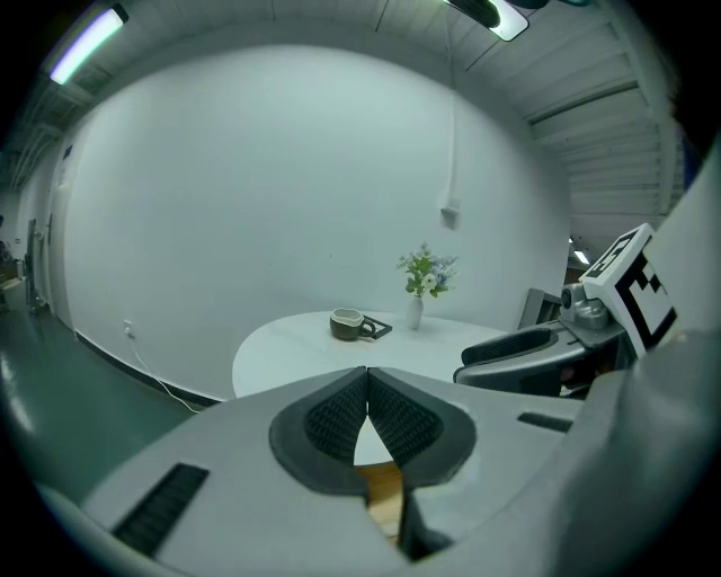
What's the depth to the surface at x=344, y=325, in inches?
17.8 in
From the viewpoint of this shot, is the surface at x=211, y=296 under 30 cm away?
no
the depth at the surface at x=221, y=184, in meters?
0.527 m
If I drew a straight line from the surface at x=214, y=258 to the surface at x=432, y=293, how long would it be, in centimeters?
87.1 cm
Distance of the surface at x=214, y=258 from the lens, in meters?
0.581 m
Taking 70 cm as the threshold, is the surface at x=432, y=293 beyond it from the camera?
no
